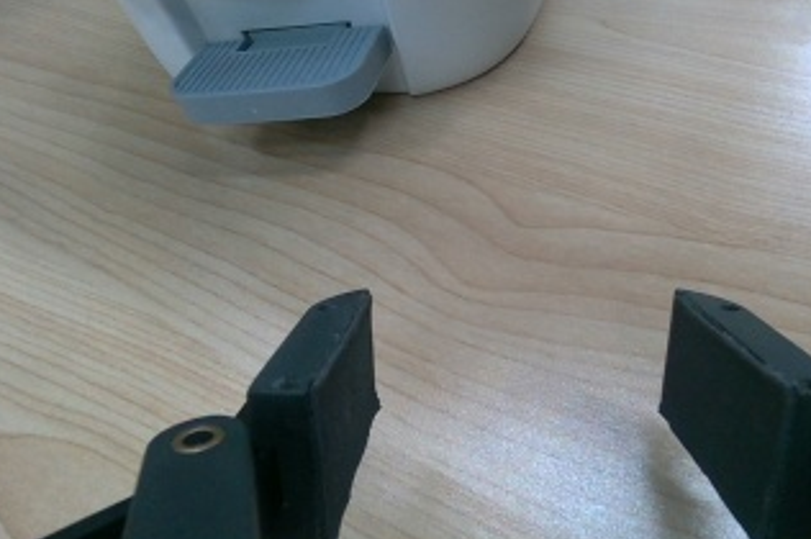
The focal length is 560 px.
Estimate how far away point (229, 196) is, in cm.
19.1
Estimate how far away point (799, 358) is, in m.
0.073
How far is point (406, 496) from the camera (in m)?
0.122
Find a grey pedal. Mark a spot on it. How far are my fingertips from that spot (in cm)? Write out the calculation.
Where the fingertips would meet: pixel (515, 332), depth ≈ 11.2 cm
Grey pedal: pixel (296, 73), depth ≈ 17.1 cm
Ahead = object depth - fingertip depth = 17.1 - 11.2 = 5.9 cm
Right of the fingertips ≈ -6.3 cm
Down from the fingertips ≈ -7.6 cm
Distance = sqrt(ahead^2 + right^2 + down^2) = sqrt(5.9^2 + (-6.3)^2 + (-7.6)^2) = 11.5 cm
